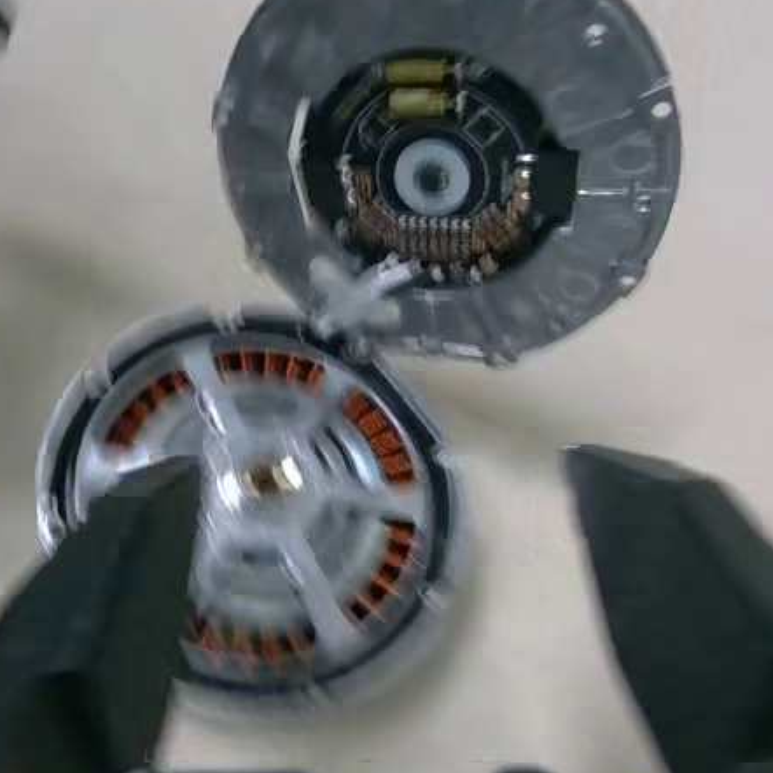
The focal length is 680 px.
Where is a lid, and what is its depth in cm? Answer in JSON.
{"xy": [452, 154], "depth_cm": 13.6}
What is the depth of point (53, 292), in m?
0.19
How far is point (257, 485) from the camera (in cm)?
15.6
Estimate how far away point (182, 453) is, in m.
0.16
